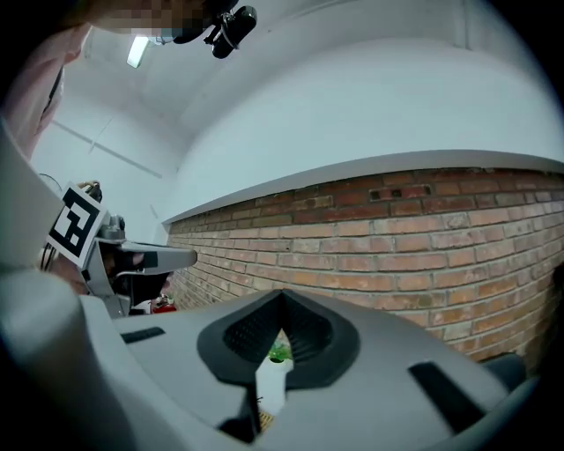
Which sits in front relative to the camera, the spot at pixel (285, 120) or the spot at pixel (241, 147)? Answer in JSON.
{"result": "spot at pixel (285, 120)"}

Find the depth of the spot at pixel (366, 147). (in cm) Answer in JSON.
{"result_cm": 32.2}

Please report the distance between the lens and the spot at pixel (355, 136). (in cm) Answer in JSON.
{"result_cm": 34.9}

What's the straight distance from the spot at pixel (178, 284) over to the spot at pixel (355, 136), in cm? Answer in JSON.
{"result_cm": 160.1}

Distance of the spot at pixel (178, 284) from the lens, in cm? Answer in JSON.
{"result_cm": 99.3}

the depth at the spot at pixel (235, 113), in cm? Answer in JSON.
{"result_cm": 108.2}

